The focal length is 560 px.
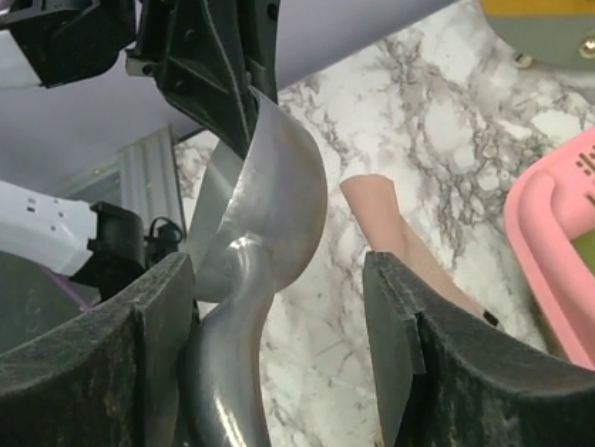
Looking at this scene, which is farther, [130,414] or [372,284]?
[372,284]

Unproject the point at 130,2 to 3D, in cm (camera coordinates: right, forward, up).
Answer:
(-10.7, 35.0, 14.1)

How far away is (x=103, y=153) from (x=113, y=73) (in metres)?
0.153

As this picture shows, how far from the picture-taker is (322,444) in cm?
52.9

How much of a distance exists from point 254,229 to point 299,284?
1.470 ft

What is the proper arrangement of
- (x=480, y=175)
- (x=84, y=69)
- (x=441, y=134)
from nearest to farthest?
(x=84, y=69), (x=480, y=175), (x=441, y=134)

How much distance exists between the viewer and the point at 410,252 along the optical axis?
1.065 feet

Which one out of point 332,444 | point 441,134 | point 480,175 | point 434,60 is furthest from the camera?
point 434,60

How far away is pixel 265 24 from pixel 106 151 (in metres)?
0.650

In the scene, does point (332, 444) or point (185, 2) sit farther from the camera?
point (332, 444)

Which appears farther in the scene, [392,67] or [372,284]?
[392,67]

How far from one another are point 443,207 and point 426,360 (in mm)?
537

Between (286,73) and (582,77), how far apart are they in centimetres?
40.5

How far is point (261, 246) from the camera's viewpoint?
183mm

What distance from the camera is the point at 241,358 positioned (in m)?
0.130

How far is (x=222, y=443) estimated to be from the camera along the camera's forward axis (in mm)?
113

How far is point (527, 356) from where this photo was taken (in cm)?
8.0

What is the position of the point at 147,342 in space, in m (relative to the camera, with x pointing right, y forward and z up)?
(-0.026, 0.097, -0.020)

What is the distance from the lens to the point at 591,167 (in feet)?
1.507

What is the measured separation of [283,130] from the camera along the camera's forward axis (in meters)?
0.201

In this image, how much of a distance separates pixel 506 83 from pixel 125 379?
25.80 inches

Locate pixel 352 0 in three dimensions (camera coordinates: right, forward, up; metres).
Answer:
(0.076, 0.761, 0.310)

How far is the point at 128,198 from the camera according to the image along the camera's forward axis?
81.5cm
